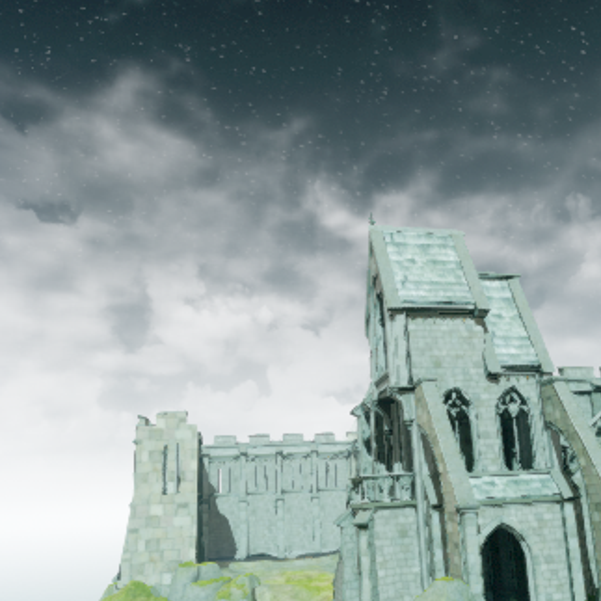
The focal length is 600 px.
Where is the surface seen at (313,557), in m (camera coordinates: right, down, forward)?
(1.46, 26.99, 59.21)

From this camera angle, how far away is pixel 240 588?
42.4 meters

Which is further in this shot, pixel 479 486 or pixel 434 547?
pixel 479 486

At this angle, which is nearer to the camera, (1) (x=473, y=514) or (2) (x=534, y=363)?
(1) (x=473, y=514)

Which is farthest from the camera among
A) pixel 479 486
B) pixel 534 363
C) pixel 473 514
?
pixel 534 363

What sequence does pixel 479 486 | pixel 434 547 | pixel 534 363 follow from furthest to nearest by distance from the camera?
pixel 534 363
pixel 479 486
pixel 434 547

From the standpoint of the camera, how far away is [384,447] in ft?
113

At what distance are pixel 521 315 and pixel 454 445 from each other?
1076 cm

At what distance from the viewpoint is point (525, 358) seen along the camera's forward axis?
29880 millimetres

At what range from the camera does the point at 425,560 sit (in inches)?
1021

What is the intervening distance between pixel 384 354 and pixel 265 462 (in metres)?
34.1

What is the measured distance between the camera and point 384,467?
112ft

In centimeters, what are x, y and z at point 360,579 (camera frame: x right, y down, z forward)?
(295, 1388, 2768)

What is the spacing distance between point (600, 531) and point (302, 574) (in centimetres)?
3343

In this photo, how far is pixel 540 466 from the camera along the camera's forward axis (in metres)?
28.0

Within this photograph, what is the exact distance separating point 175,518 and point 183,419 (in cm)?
788

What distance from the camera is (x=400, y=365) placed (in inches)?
1132

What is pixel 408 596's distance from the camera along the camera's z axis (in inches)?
1014

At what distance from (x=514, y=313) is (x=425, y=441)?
31.9 ft

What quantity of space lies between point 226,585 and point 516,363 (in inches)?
1109

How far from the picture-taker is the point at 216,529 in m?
58.9

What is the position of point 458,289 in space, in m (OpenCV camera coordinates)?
(8.49, -0.34, 30.99)

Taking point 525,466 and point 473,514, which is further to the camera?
point 525,466
